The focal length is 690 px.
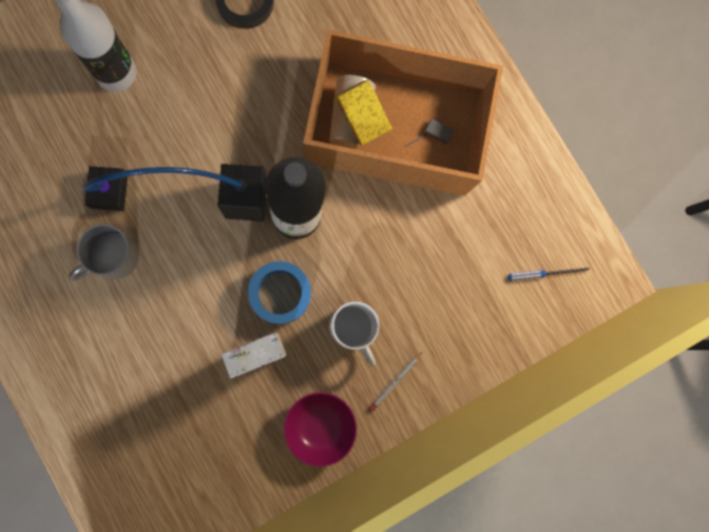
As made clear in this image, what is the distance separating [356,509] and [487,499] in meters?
1.00

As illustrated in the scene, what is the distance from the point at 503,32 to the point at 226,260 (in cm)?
121.2

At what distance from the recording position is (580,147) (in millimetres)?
1970

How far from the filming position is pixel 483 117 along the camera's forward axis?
47.02 inches

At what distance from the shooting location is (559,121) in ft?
6.47

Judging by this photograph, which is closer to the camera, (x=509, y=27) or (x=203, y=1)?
(x=203, y=1)

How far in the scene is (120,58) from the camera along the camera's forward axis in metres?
1.14

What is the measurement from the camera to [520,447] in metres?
0.89

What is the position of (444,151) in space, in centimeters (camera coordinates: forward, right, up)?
(125.9, 16.3, 20.8)

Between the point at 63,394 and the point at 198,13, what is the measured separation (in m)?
0.73

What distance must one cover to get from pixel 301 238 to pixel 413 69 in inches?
14.10

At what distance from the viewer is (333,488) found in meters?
1.14

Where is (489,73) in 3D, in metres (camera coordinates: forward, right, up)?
(1.182, 0.228, 0.328)

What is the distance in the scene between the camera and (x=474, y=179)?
1142 mm

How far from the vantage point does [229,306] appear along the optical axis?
1.20 m
